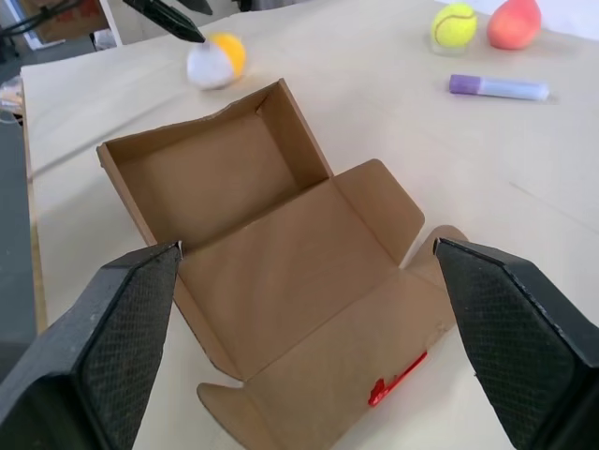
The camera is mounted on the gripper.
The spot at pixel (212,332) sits 227mm from the camera.
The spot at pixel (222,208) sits 301mm from the camera.
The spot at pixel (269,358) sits 229mm from the camera.
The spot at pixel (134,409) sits 70mm from the camera.
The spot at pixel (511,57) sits 545mm from the camera.
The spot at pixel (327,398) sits 213mm from the camera.
